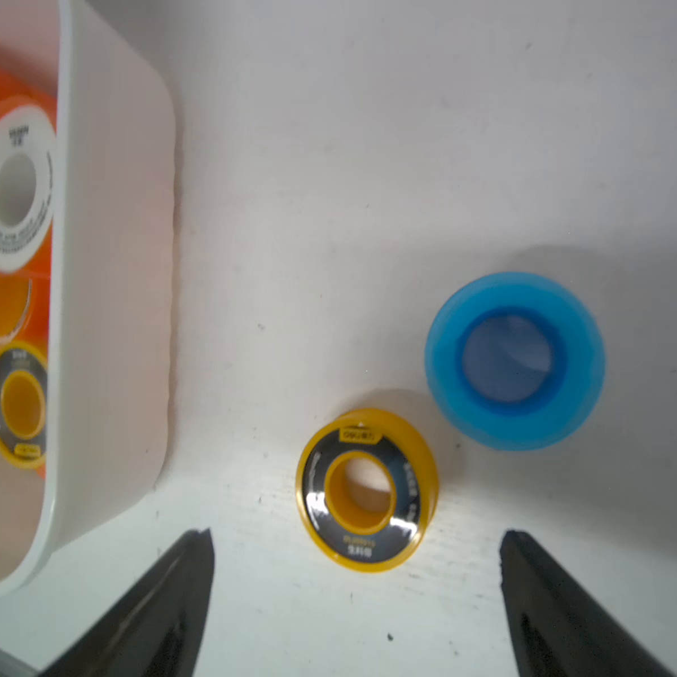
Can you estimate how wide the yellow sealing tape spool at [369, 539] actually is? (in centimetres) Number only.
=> 5.3
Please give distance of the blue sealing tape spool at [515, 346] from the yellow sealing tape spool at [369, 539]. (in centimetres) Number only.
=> 8.8
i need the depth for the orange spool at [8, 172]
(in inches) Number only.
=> 6.7
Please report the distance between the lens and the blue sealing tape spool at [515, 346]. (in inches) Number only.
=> 5.6
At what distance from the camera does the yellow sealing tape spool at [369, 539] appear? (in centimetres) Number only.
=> 14.4
